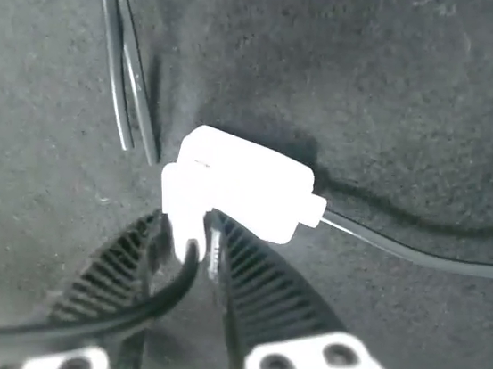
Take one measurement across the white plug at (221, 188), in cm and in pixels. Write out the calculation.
Real size ≈ 5.4 cm
Edge pixels: (163, 199), (312, 171)
Size in pixels = sqrt((312 - 163)^2 + (199 - 171)^2) = 152 px
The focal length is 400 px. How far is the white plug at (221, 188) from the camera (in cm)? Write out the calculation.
Distance from the camera = focal length * real size / size in pixels = 400 * 5.4 / 152 = 14.2 cm
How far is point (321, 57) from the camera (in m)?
0.136
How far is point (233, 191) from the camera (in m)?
0.142
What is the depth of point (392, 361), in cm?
18.7
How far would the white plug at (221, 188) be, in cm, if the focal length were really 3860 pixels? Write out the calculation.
Distance from the camera = focal length * real size / size in pixels = 3860 * 5.4 / 152 = 137.1 cm
